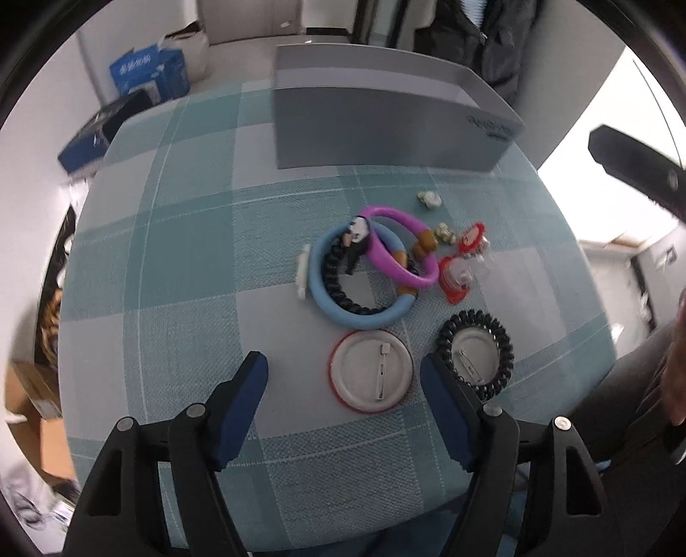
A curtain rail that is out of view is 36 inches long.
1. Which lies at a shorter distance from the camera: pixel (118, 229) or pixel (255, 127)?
pixel (118, 229)
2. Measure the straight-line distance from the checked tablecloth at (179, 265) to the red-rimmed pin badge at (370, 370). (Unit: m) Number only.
0.120
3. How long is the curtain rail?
The curtain rail is 36 inches long.
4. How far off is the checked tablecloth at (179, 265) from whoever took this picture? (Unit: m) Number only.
0.130
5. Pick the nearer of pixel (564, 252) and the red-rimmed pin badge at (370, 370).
red-rimmed pin badge at (370, 370)
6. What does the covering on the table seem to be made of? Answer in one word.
Fabric
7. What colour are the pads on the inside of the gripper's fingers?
The pads are dark blue.
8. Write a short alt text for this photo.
A gripper reaches over a table with bracelets, coiled hair ties, pin badges and an open box on it.
